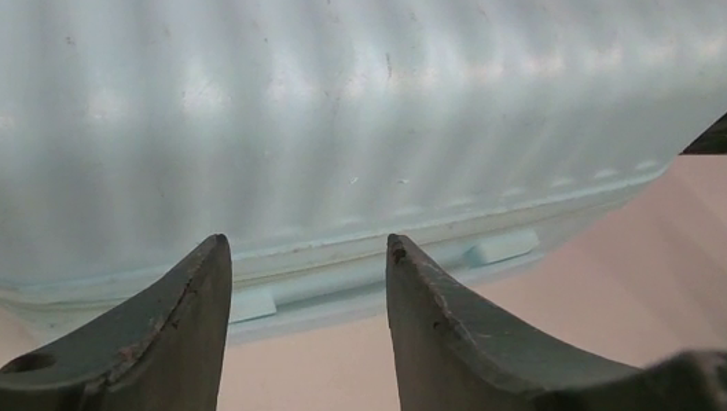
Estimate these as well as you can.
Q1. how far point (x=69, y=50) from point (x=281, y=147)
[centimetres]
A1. approx 7.7 cm

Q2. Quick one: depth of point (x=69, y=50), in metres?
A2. Approximately 0.178 m.

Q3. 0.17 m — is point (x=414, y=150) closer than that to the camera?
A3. no

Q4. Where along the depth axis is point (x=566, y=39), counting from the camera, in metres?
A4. About 0.245 m.

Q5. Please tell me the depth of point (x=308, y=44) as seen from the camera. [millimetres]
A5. It's about 205 mm away.

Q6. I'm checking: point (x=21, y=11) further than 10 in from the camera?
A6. no

